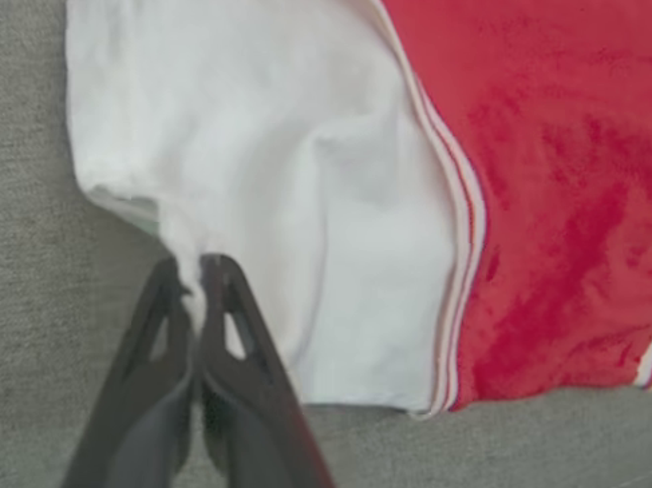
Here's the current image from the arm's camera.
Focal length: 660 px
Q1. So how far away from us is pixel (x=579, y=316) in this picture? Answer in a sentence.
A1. It's about 0.209 meters away.

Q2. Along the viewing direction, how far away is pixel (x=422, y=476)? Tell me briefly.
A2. Roughly 0.200 meters from the viewpoint.

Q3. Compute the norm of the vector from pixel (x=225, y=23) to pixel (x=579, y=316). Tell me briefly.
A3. Just about 0.131 meters.

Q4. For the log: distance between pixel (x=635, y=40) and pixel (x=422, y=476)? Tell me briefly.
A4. ~0.158 meters

